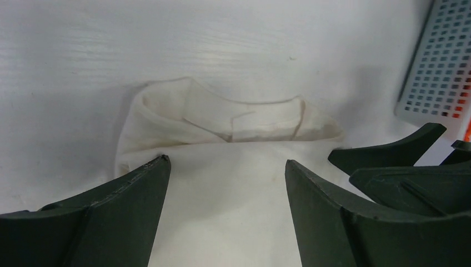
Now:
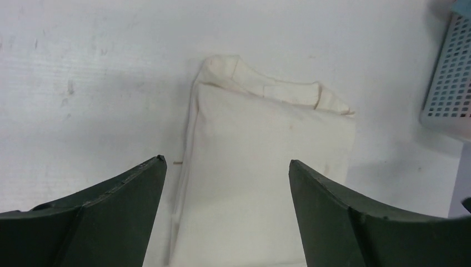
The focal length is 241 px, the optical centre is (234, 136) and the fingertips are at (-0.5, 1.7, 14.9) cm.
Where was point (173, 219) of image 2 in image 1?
out of view
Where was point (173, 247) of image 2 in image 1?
out of view
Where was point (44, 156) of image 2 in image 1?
out of view
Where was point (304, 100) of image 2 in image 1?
[283, 123]
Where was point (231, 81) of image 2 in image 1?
[186, 124]
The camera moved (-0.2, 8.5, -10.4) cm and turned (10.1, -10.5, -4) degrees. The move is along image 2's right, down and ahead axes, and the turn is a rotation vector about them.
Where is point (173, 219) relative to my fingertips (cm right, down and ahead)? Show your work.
Same point in image 1: out of view, so can't triangulate
Depth ≈ 28.0 cm
Right of the camera = (x − centre x) × depth ÷ focal length = (173 − 234) × 28.0 ÷ 241 = -7.1 cm
Down from the camera = (y − centre y) × depth ÷ focal length = (219 − 136) × 28.0 ÷ 241 = 9.6 cm
From the fingertips = (right, down, depth) − fingertips = (-7.1, 9.6, 28.0) − (-0.5, 1.7, 14.9) = (-6.6, 7.9, 13.1) cm
Is that point where the fingertips would close? no
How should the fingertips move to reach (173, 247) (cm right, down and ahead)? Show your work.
Same point in image 1: out of view, so can't triangulate
Depth ≈ 28.5 cm
Right of the camera = (x − centre x) × depth ÷ focal length = (173 − 234) × 28.5 ÷ 241 = -7.2 cm
Down from the camera = (y − centre y) × depth ÷ focal length = (247 − 136) × 28.5 ÷ 241 = 13.1 cm
From the fingertips = (right, down, depth) − fingertips = (-7.2, 13.1, 28.5) − (-0.5, 1.7, 14.9) = (-6.7, 11.4, 13.6) cm
Is that point where the fingertips would close? no
